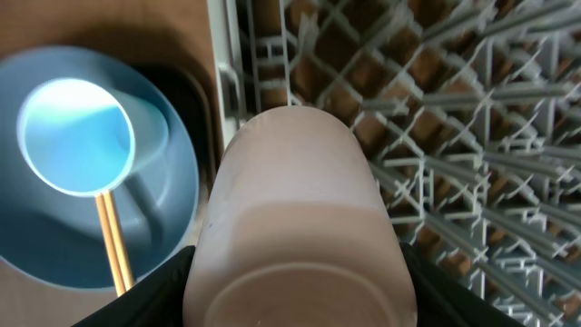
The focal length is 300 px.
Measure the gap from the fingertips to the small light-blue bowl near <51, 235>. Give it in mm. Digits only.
292

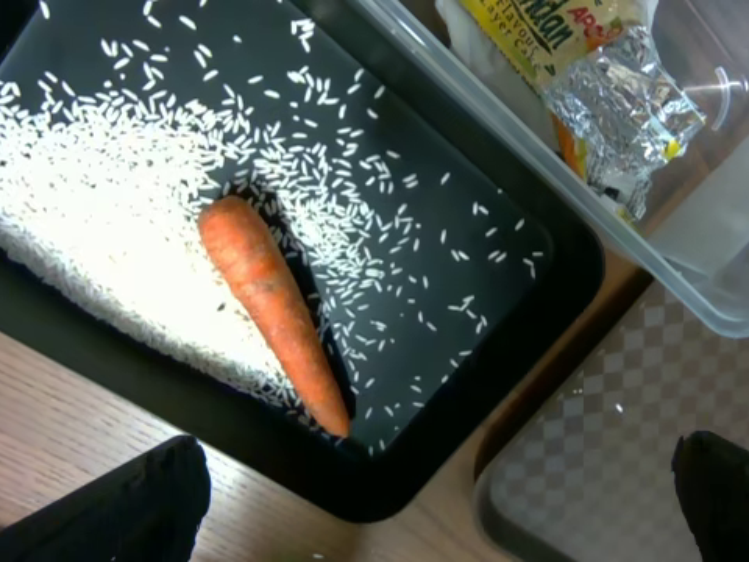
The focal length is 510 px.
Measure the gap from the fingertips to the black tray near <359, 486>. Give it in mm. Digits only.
208

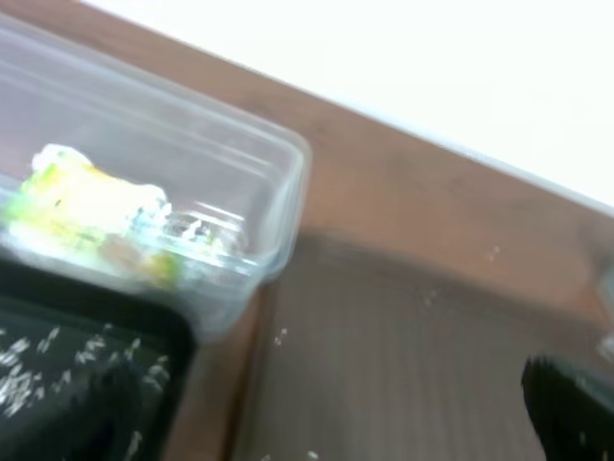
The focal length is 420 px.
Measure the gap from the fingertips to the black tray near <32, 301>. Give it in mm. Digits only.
243

